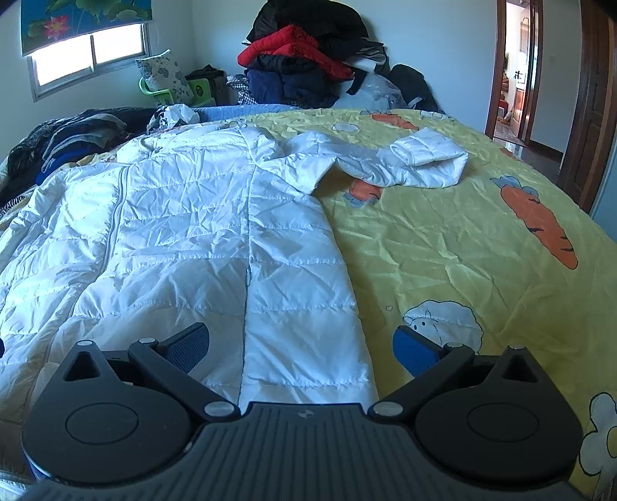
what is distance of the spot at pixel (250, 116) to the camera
702 mm from the camera.
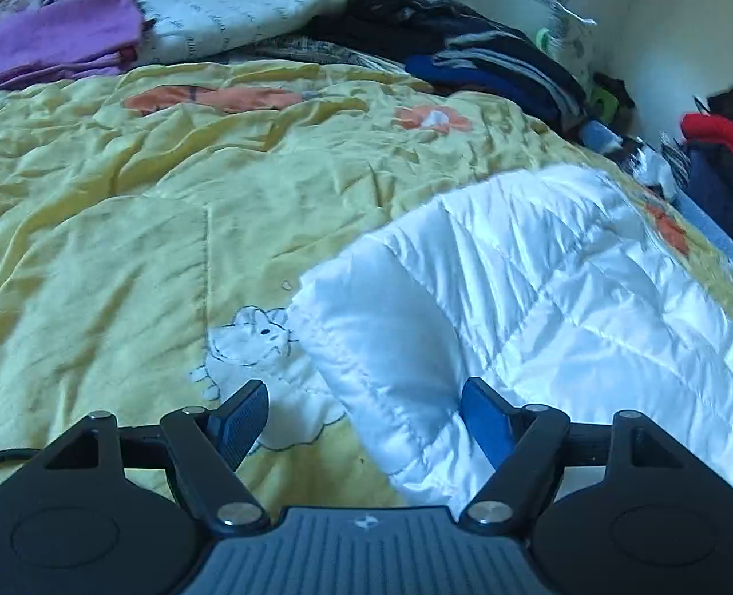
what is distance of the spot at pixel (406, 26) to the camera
745 mm from the camera.
